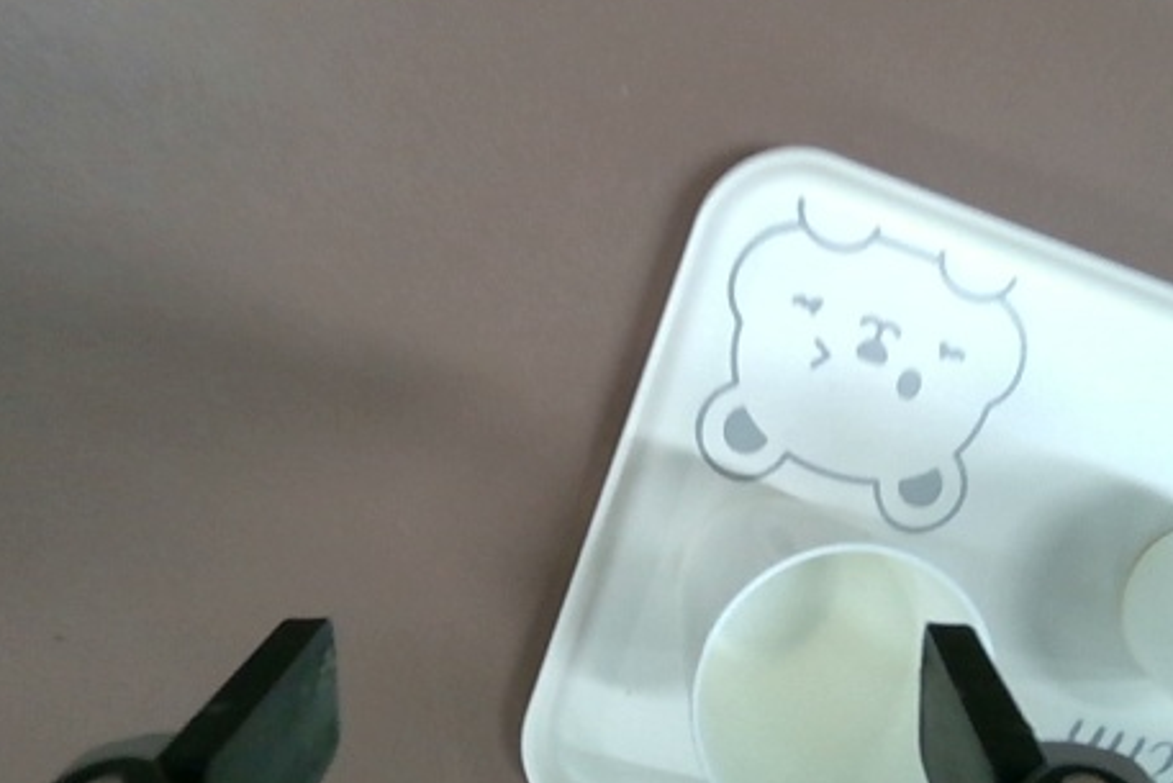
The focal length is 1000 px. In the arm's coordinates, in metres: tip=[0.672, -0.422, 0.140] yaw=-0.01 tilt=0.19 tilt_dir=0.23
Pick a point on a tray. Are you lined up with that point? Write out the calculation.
Tray: pixel (1010, 404)
Spot straight below the gripper: (574, 485)
Gap right in the image ≈ 0.142 m
Gap up in the image ≈ 0.019 m
Image right, in the arm's axes = (cos(yaw), sin(yaw)) = (cos(-0.01), sin(-0.01)) = (1.000, -0.010)
Image up, in the arm's axes = (-sin(yaw), cos(yaw)) = (0.010, 1.000)
Move = gap right · image right + gap up · image up = 0.142 · (1.000, -0.010) + 0.019 · (0.010, 1.000) = (0.142, 0.018) m
Goal = tip + move = (0.672, -0.422) + (0.142, 0.018) = (0.814, -0.404) m
Length of the move = √(0.142² + 0.018²) = 0.143 m
Lined up (within 0.02 m)? 0.143 ≥ 0.02, so no
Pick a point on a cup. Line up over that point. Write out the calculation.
Cup: pixel (817, 612)
Spot straight below the gripper: (574, 485)
Gap right in the image ≈ 0.075 m
Gap up in the image ≈ -0.044 m
Image right, in the arm's axes = (cos(yaw), sin(yaw)) = (cos(-0.01), sin(-0.01)) = (1.000, -0.010)
Image up, in the arm's axes = (-sin(yaw), cos(yaw)) = (0.010, 1.000)
Move = gap right · image right + gap up · image up = 0.075 · (1.000, -0.010) + (-0.044) · (0.010, 1.000) = (0.075, -0.045) m
Goal = tip + move = (0.672, -0.422) + (0.075, -0.045) = (0.747, -0.467) m
Length of the move = √(0.075² + (-0.045)²) = 0.087 m
Lined up to begin with (within 0.02 m)? 0.087 ≥ 0.02, so no
